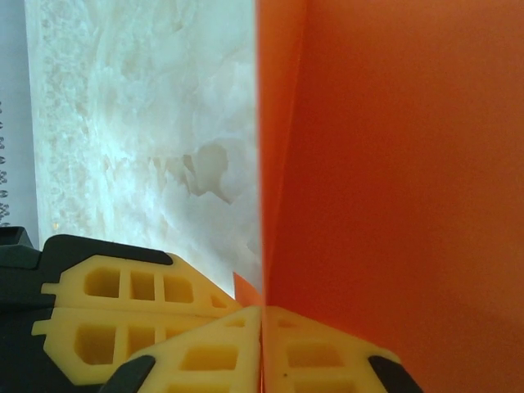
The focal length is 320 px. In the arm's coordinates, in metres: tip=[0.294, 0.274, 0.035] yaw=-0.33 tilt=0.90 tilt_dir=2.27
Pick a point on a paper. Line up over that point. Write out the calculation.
Paper: at (393, 164)
Where the gripper would land: (314, 301)
Gap right in the picture: about 0.028 m
Gap up in the picture: about 0.045 m
Picture right, in the arm's axes = (cos(yaw), sin(yaw)) = (cos(-0.33), sin(-0.33)) = (0.946, -0.324)
Picture up, in the arm's axes = (-sin(yaw), cos(yaw)) = (0.324, 0.946)
Move = gap right * picture right + gap up * picture up = 0.028 * (0.946, -0.324) + 0.045 * (0.324, 0.946) = (0.041, 0.033) m
Goal = tip + move = (0.294, 0.274) + (0.041, 0.033) = (0.335, 0.307) m
Distance to move = sqrt(0.041^2 + 0.033^2) = 0.053 m
Already lined up (within 0.02 m)? 0.053 >= 0.02, so no
